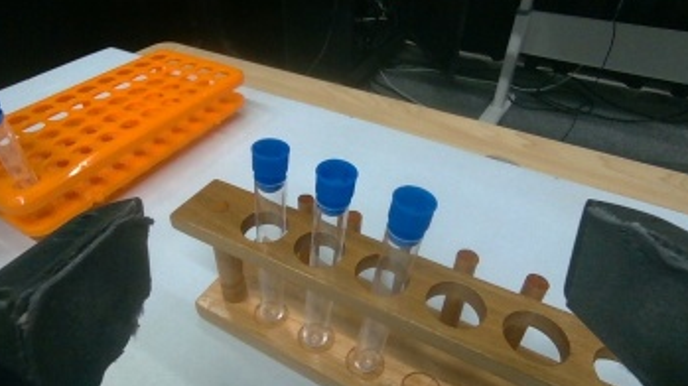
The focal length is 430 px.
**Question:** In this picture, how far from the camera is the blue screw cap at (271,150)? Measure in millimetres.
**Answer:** The depth is 186 millimetres.

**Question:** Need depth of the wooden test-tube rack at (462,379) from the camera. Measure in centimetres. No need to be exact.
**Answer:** About 21 centimetres from the camera.

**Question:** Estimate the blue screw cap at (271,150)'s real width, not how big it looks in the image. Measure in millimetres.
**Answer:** Around 14 millimetres across.

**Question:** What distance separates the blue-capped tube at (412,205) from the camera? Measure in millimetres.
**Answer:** Close to 153 millimetres.

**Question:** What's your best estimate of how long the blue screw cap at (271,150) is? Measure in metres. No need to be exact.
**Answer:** It's 0.02 metres long.

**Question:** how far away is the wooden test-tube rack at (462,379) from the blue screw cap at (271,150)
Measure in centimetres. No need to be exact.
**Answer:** My estimate is 15 centimetres.

